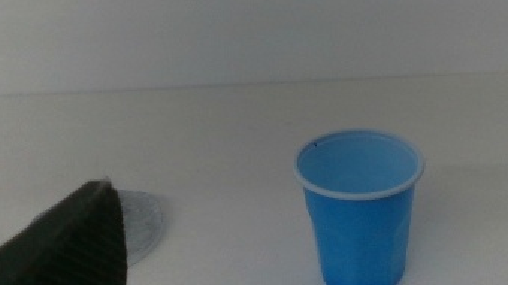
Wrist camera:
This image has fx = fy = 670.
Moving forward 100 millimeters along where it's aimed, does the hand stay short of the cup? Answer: Yes
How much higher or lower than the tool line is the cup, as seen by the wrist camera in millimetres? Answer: 144 millimeters down
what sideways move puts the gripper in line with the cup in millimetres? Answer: 30 millimeters right
